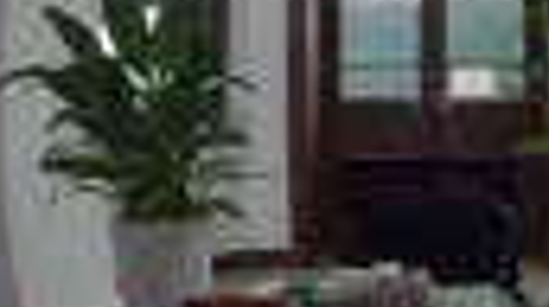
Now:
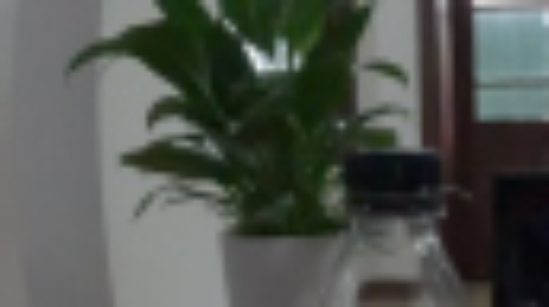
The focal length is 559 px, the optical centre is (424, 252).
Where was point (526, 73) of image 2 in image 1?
[391, 54]
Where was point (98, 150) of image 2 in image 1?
[1, 148]
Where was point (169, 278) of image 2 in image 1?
[61, 259]
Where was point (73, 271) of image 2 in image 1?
out of view
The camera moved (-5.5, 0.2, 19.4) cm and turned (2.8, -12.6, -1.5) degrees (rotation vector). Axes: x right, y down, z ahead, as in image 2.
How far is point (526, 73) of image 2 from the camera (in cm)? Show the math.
Same point in image 1: (391, 54)
Lens distortion: too large to triangulate
Estimated depth ≈ 344.3 cm
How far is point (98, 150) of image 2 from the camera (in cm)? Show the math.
Same point in image 1: (1, 148)
Lens distortion: too large to triangulate
Estimated depth ≈ 108.1 cm
